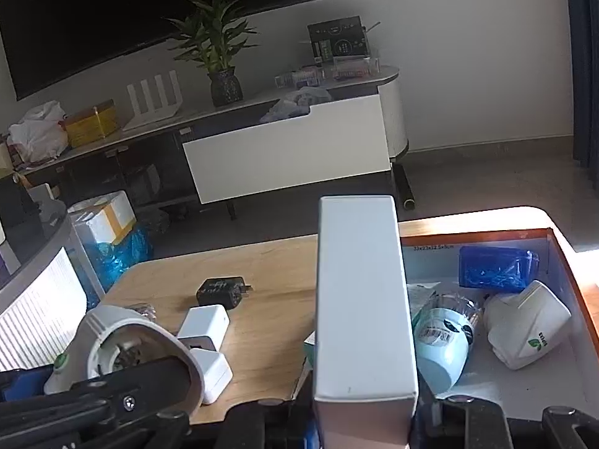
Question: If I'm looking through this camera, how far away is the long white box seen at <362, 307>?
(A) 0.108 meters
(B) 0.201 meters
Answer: (A) 0.108 meters

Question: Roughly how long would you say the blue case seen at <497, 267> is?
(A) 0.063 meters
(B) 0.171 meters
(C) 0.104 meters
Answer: (A) 0.063 meters

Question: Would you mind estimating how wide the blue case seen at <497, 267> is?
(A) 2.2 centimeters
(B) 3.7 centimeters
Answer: (B) 3.7 centimeters

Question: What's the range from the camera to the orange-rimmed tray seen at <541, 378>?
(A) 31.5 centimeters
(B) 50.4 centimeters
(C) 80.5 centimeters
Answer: (A) 31.5 centimeters

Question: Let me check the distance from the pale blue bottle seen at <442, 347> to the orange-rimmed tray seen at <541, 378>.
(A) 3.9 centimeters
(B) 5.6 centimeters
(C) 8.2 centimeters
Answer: (C) 8.2 centimeters

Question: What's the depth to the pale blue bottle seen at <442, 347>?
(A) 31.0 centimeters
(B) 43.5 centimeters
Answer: (A) 31.0 centimeters

